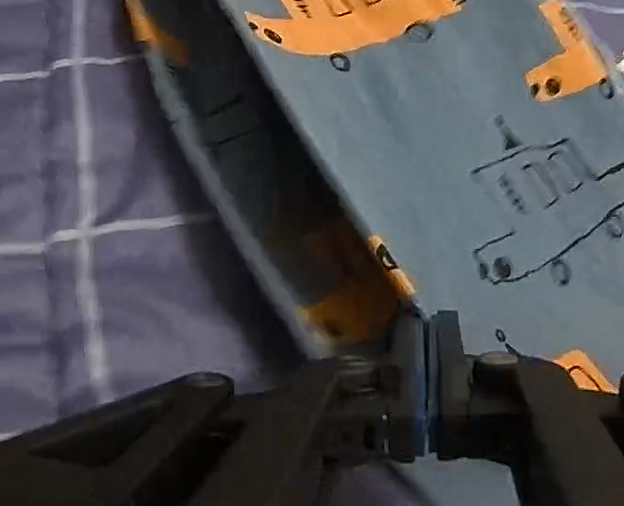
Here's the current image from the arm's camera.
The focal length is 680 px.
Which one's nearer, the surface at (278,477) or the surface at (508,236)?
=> the surface at (278,477)
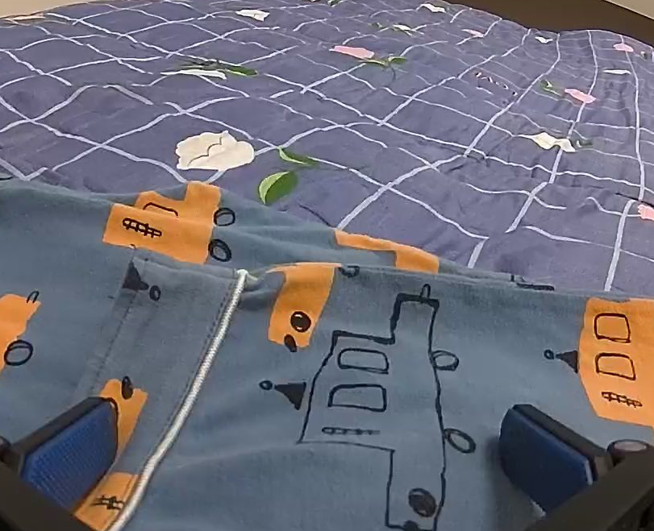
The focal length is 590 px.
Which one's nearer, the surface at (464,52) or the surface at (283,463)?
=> the surface at (283,463)
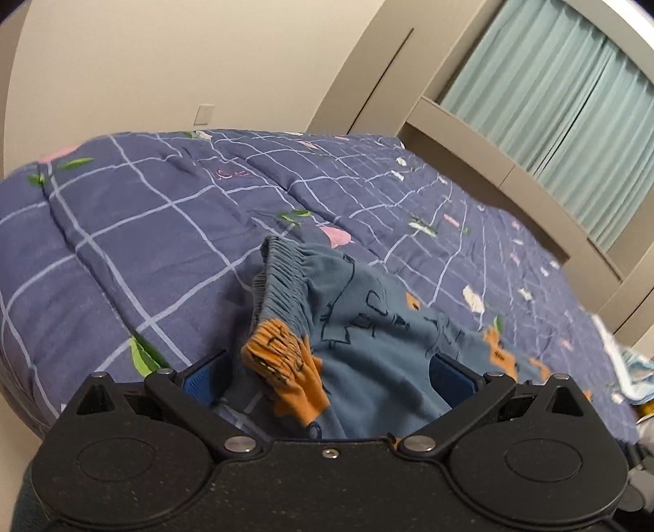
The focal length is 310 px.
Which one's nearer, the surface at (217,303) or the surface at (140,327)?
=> the surface at (140,327)
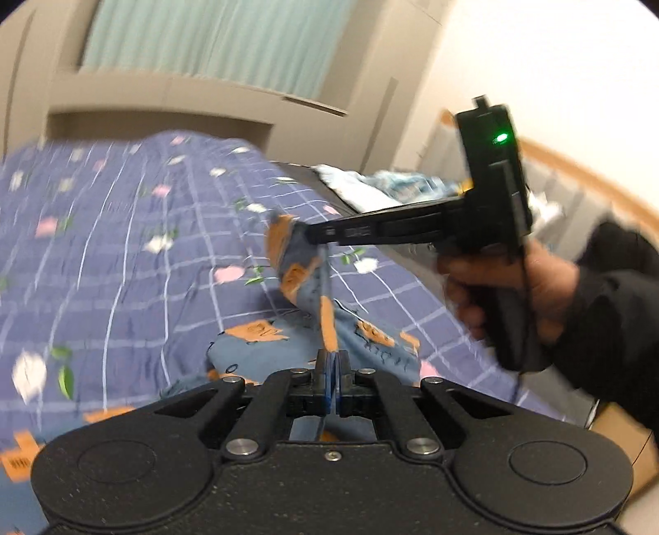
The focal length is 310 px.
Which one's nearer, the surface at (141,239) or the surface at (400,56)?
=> the surface at (141,239)
